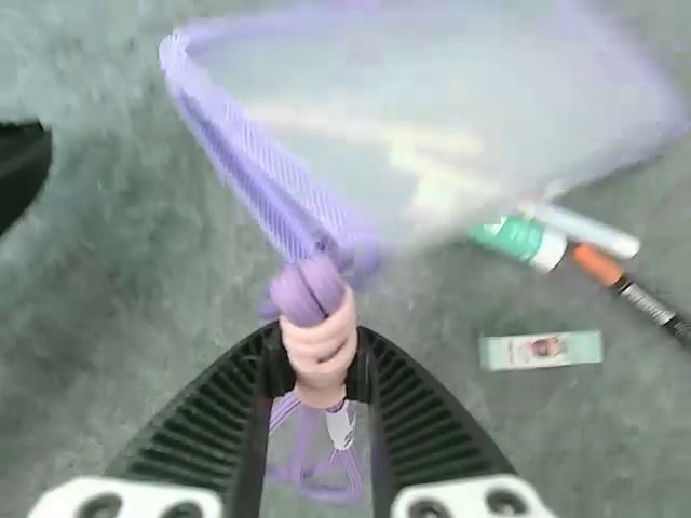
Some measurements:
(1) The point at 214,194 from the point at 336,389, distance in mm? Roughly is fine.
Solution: Best guess: 159 millimetres.
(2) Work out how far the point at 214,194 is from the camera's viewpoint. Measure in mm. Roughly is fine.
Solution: About 252 millimetres.
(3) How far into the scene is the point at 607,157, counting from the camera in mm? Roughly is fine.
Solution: 265 millimetres, roughly.
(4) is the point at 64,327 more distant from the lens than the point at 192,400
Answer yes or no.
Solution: yes
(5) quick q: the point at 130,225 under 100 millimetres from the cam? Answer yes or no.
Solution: no
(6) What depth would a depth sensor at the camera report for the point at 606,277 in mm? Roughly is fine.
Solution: It's about 258 millimetres away.
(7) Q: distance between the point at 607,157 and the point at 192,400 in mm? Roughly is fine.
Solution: My estimate is 252 millimetres.
